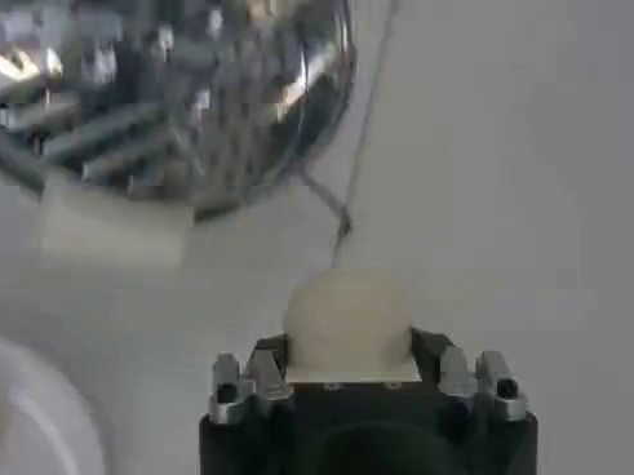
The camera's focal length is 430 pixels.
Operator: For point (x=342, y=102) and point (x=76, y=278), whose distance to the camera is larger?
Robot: Point (x=76, y=278) is further away.
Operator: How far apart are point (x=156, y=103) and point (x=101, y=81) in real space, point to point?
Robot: Approximately 39 mm.
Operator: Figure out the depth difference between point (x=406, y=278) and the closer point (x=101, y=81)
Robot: Something like 296 mm.
